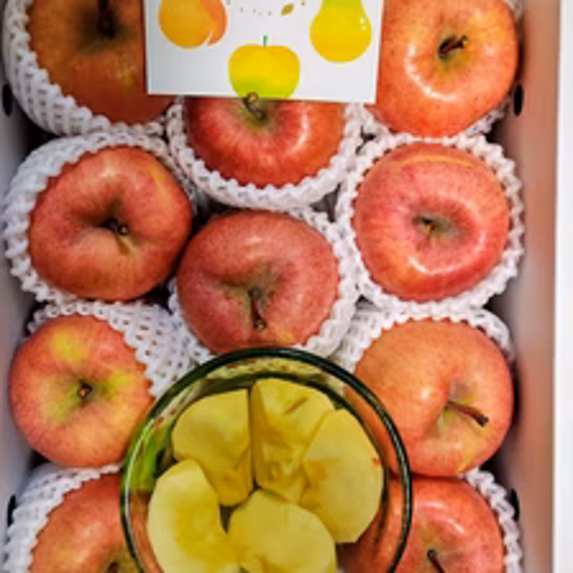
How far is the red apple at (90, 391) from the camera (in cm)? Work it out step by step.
Edges: (78, 314), (78, 468)
True size ~ 7.9 cm
Size in pixels = 468 - 314 = 154 px
Focal length ~ 680 px
Distance from the camera = focal length * true size / size in pixels = 680 * 7.9 / 154 = 34.9 cm
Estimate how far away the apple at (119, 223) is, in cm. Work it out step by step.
Edges: (28, 223), (192, 223)
True size ~ 8.3 cm
Size in pixels = 192 - 28 = 164 px
Distance from the camera = focal length * true size / size in pixels = 680 * 8.3 / 164 = 34.4 cm
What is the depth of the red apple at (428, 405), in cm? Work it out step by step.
Edges: (354, 372), (511, 372)
True size ~ 8.1 cm
Size in pixels = 511 - 354 = 157 px
Distance from the camera = focal length * true size / size in pixels = 680 * 8.1 / 157 = 35.1 cm
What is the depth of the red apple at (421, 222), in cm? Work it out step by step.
Edges: (426, 142), (426, 302)
True size ~ 8.1 cm
Size in pixels = 302 - 142 = 160 px
Distance from the camera = focal length * true size / size in pixels = 680 * 8.1 / 160 = 34.4 cm
